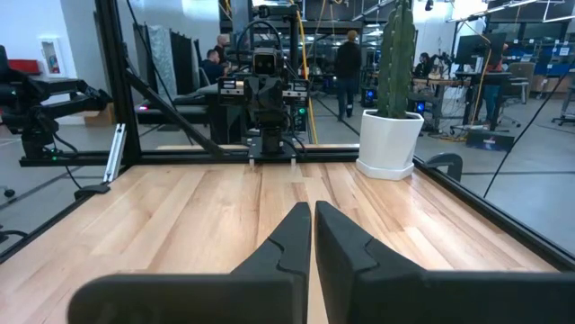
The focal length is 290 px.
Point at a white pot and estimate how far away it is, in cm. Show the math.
Location: (388, 138)
Opposite edges: (384, 178), (393, 118)
Size in pixels = √((393 − 384)² + (178 − 118)²) = 61 px
True size ≈ 13.6 cm
Depth = focal length × true size / size in pixels = 290 × 13.6 / 61 = 64.7 cm
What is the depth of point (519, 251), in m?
0.407
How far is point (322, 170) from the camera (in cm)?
72.0
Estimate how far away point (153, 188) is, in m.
0.612
